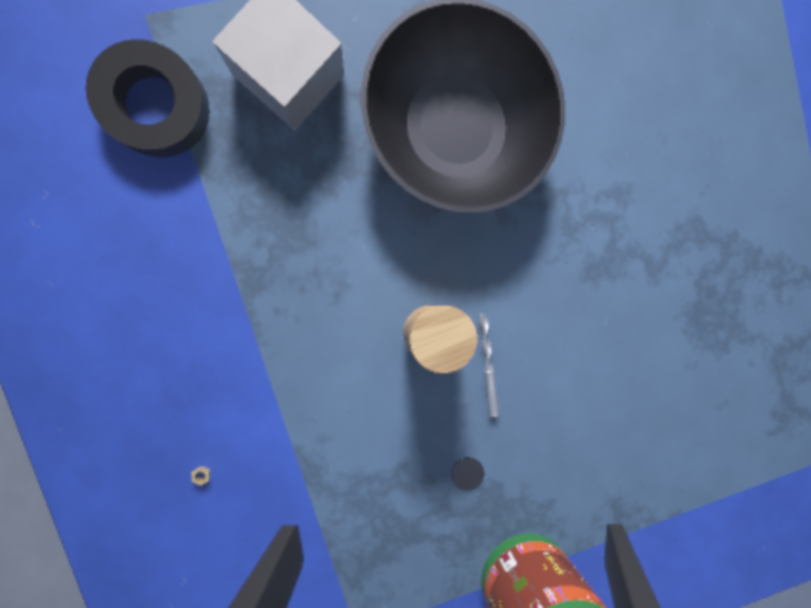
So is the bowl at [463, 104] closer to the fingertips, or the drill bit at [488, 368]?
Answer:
the drill bit
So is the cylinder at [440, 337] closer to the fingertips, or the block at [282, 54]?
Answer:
the cylinder
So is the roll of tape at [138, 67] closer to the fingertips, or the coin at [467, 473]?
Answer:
the coin
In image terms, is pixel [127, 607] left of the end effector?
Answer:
yes
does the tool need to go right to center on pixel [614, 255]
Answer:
yes
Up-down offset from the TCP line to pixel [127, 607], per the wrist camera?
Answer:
down by 7.8 inches
